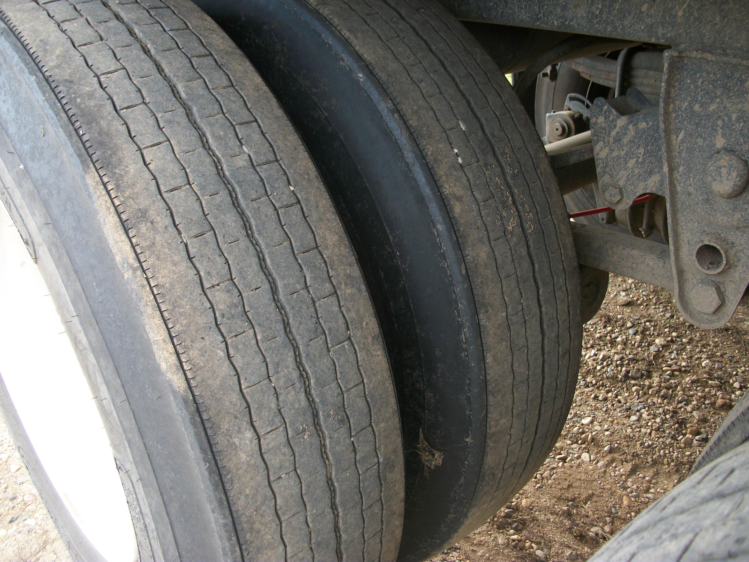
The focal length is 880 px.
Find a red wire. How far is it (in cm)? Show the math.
Position in the image: (607, 208)
Endpoints: (569, 216), (657, 196)
Size in the image = sqrt((657 - 569)^2 + (216 - 196)^2) = 90 px
True size: about 15.0 cm
Distance = focal length * true size / size in the image = 880 * 15.0 / 90 = 146.7 cm
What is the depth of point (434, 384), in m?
1.196
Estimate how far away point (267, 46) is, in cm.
121.0
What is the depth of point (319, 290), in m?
1.048
